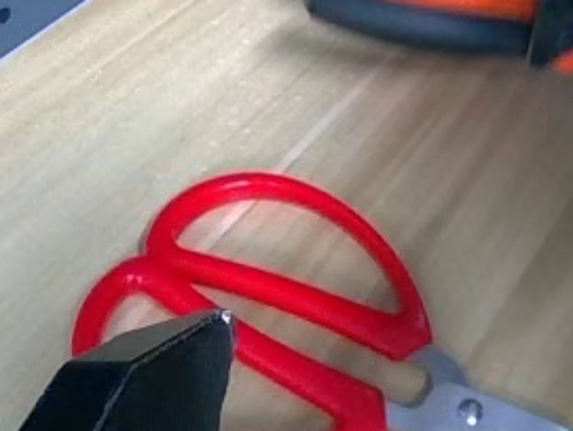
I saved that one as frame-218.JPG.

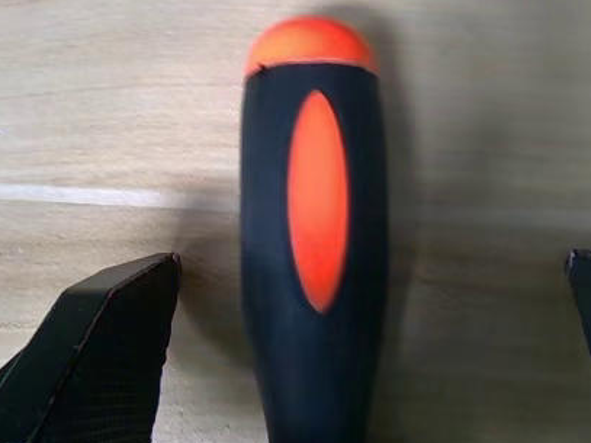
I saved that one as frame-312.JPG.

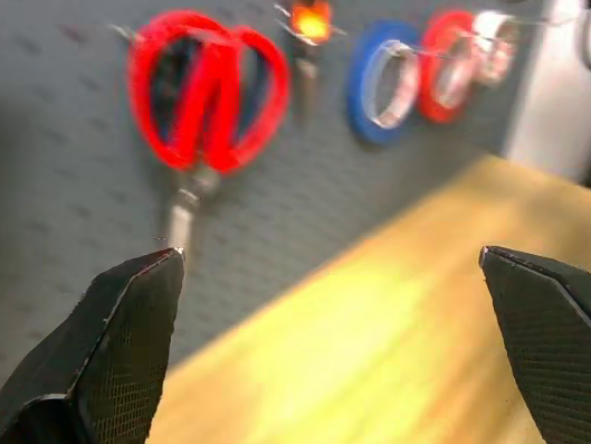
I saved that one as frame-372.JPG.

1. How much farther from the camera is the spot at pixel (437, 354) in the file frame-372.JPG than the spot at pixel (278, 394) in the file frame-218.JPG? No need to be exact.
19 centimetres
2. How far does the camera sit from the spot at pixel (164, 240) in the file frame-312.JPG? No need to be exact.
11 centimetres
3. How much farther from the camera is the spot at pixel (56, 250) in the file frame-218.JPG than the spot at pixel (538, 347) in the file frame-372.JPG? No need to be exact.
17 centimetres
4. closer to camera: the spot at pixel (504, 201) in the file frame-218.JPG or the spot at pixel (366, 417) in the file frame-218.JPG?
the spot at pixel (366, 417) in the file frame-218.JPG
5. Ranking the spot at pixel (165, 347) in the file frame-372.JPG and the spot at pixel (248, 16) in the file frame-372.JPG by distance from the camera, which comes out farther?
the spot at pixel (248, 16) in the file frame-372.JPG
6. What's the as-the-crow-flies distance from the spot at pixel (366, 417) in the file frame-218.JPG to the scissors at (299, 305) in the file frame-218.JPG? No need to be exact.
4 centimetres
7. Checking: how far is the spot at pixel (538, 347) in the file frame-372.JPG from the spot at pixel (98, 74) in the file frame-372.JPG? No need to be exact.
25 centimetres
